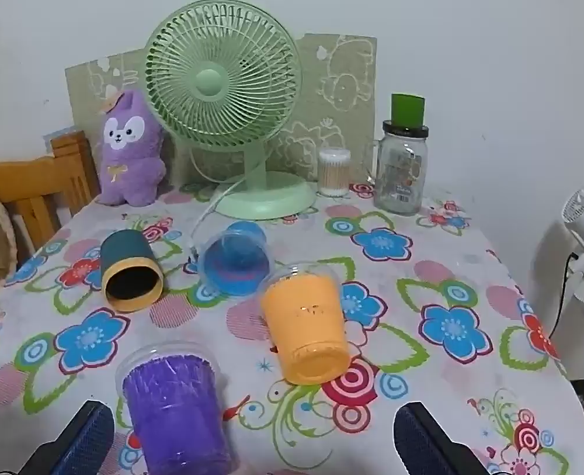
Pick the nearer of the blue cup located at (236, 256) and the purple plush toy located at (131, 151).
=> the blue cup
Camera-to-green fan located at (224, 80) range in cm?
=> around 40.5 centimetres
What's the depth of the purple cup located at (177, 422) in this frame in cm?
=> around 17.9 centimetres
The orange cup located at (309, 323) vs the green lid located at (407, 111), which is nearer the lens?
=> the orange cup
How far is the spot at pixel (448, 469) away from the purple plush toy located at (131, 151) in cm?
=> around 62.9 centimetres
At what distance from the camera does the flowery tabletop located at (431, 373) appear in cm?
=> around 28.0 centimetres
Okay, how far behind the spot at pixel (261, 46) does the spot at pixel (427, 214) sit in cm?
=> around 17.5 centimetres
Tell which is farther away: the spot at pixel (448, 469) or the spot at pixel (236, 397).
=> the spot at pixel (236, 397)
